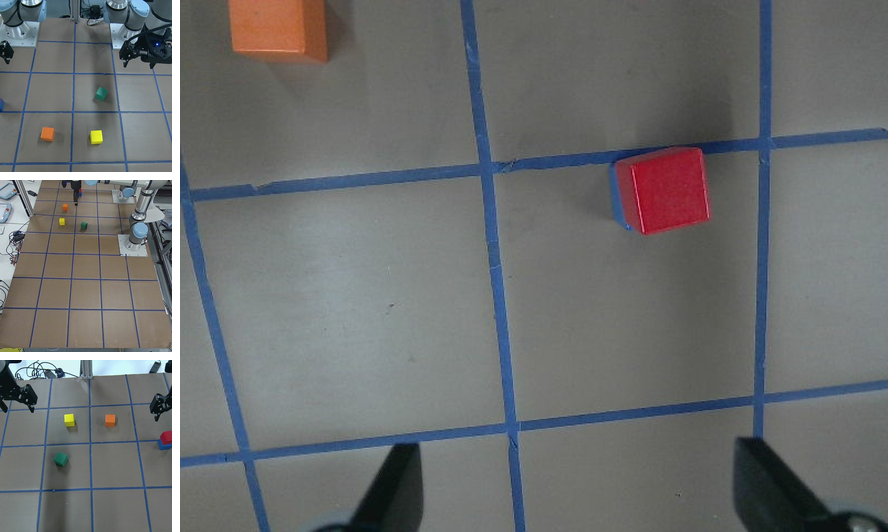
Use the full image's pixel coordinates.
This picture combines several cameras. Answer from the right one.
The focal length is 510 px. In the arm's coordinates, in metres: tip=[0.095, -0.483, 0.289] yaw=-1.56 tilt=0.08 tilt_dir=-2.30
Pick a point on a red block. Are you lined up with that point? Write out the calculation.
Red block: pixel (662, 190)
Where the gripper would land: (531, 277)
Error right in the image ≈ 0.086 m
Error up in the image ≈ 0.075 m
Image right, in the arm's axes = (cos(yaw), sin(yaw)) = (cos(-1.56), sin(-1.56)) = (0.011, -1.000)
Image up, in the arm's axes = (-sin(yaw), cos(yaw)) = (1.000, 0.011)
Move = error right · image right + error up · image up = 0.086 · (0.011, -1.000) + 0.075 · (1.000, 0.011) = (0.076, -0.085) m
Goal = tip + move = (0.095, -0.483) + (0.076, -0.085) = (0.171, -0.568) m
Length of the move = √(0.076² + (-0.085)²) = 0.114 m
Lined up (within 0.02 m)? 0.114 ≥ 0.02, so no
